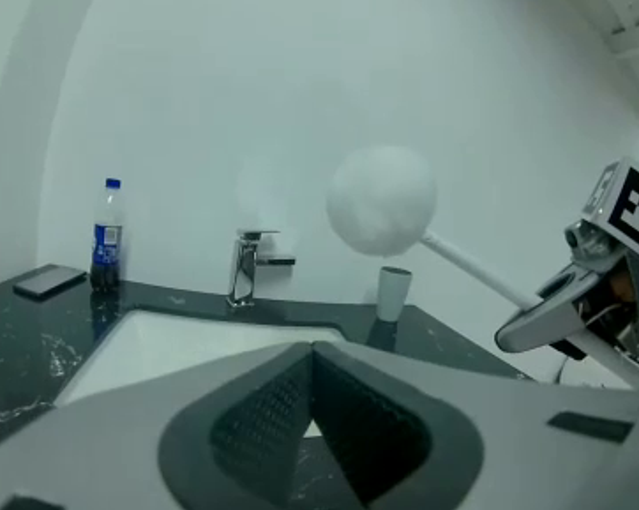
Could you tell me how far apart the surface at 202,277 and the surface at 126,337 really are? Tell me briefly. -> Roughly 25.6 centimetres.
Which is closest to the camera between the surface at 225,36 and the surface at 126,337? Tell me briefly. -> The surface at 126,337 is in front.
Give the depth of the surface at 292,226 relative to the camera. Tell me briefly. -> It's roughly 69.5 centimetres from the lens.
